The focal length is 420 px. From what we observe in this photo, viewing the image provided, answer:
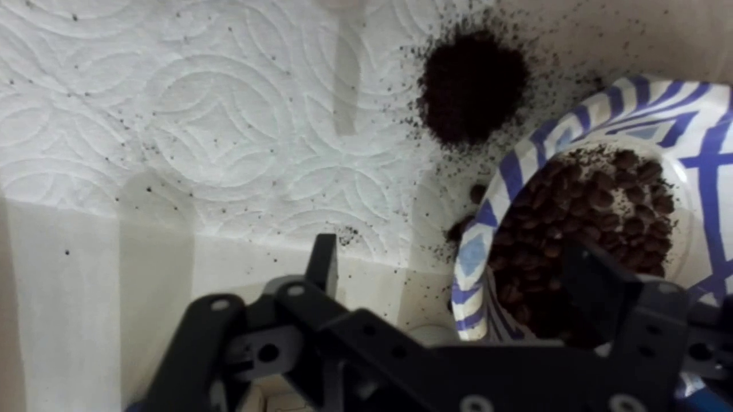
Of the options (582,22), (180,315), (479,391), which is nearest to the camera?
(479,391)

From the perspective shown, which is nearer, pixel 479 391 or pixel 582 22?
pixel 479 391

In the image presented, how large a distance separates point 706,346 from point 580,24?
0.402 ft

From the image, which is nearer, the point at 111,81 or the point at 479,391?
the point at 479,391

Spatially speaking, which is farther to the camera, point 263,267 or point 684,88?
point 263,267

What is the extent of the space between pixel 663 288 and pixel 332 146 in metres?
0.121

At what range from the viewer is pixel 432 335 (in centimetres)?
20.3

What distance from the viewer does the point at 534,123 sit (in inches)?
6.99

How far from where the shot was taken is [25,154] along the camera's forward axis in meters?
0.159

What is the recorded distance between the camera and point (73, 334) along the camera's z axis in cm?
18.7

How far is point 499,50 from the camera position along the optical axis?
6.54 inches

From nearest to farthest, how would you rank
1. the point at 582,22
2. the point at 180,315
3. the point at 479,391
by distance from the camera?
the point at 479,391, the point at 582,22, the point at 180,315

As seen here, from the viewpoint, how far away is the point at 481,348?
0.095 m

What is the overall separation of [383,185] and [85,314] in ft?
0.469

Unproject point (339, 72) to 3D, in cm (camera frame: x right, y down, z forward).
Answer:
(-1.2, -5.2, 16.1)

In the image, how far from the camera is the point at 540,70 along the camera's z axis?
17.1 cm

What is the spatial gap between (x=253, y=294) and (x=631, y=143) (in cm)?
17.8

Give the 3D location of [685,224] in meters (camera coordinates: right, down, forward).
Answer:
(0.147, 0.008, 0.196)

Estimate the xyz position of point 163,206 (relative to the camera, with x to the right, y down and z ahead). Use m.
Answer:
(-0.084, 0.000, 0.172)

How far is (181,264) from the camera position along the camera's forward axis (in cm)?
18.2

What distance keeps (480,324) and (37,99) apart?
18.3 centimetres

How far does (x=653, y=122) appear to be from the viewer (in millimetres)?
164
